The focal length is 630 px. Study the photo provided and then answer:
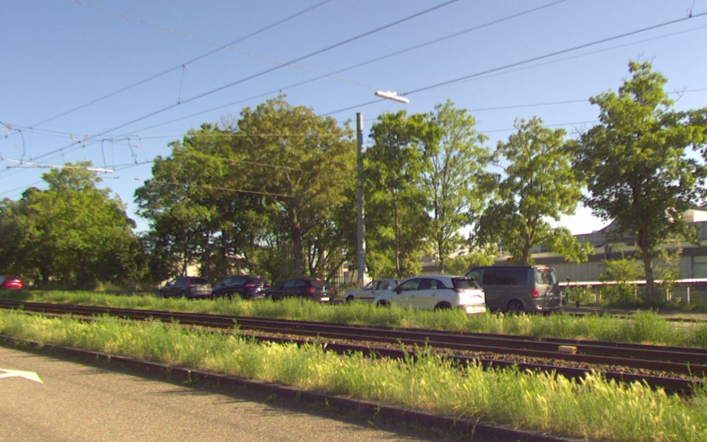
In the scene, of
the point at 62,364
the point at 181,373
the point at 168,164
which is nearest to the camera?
the point at 181,373

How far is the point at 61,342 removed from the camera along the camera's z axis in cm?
1288

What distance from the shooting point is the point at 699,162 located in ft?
81.4

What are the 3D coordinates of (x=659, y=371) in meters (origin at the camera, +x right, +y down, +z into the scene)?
(4.75, 2.27, 9.25)

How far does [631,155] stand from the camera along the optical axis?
23.8m

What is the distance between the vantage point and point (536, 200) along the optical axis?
31464 mm

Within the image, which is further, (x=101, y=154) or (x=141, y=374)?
(x=101, y=154)

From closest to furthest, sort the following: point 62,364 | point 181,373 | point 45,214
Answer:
point 181,373, point 62,364, point 45,214

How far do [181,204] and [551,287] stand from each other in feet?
105

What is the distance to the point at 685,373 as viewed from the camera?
29.2ft

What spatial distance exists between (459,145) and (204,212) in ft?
68.9

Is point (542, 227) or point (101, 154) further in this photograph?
point (542, 227)

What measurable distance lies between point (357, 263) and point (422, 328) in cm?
2817

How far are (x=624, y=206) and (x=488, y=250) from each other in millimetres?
15561

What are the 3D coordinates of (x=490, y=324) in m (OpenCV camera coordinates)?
(3.39, 2.45, 15.16)

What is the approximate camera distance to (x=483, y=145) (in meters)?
39.2

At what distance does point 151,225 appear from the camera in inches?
2361

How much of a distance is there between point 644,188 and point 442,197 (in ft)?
56.7

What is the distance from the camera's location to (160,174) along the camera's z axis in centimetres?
5007

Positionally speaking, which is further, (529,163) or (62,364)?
(529,163)

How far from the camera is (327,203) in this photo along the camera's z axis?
46783 mm

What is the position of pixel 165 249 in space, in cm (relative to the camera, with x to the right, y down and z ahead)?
(-1652, 259, 5884)

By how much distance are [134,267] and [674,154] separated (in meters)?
66.8
